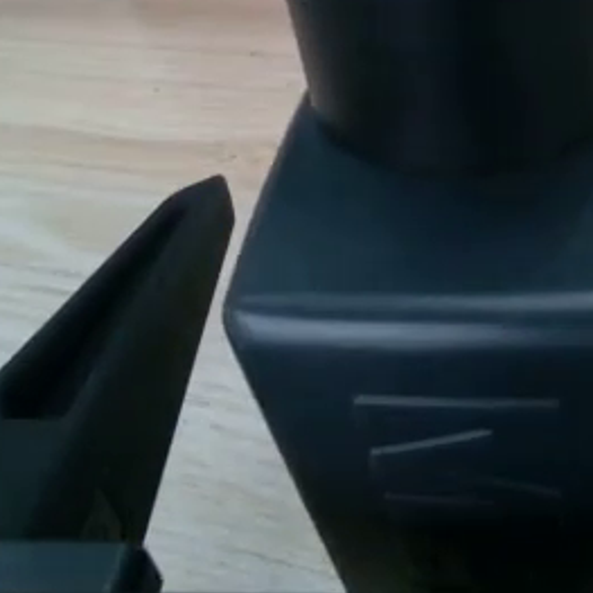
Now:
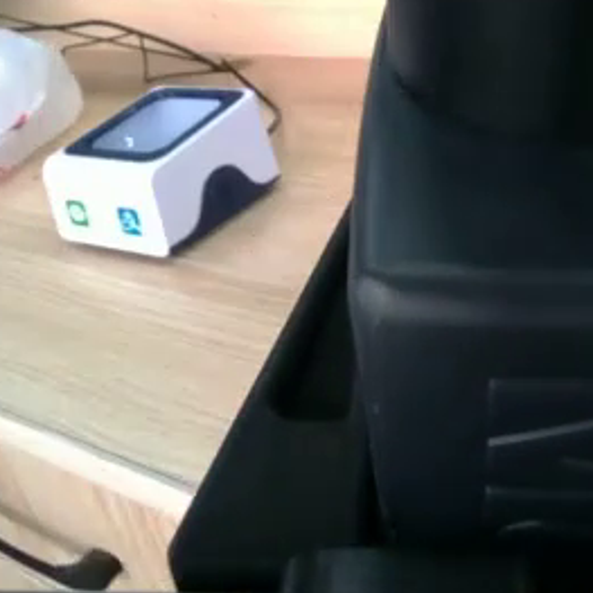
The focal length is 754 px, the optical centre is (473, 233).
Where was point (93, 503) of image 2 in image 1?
out of view
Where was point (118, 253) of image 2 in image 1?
out of view
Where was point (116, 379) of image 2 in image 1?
out of view
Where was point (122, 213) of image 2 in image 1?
out of view
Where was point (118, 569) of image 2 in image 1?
out of view
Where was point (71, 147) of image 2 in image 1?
out of view
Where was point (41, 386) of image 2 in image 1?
out of view
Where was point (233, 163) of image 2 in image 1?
out of view
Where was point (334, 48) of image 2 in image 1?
out of view
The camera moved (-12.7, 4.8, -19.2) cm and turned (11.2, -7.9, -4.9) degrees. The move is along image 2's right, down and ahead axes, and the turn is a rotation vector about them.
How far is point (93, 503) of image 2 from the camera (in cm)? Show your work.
Same point in image 1: out of view, so can't triangulate
Estimated depth ≈ 31.9 cm
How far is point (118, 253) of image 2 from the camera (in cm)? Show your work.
Same point in image 1: out of view, so can't triangulate
Estimated depth ≈ 45.2 cm
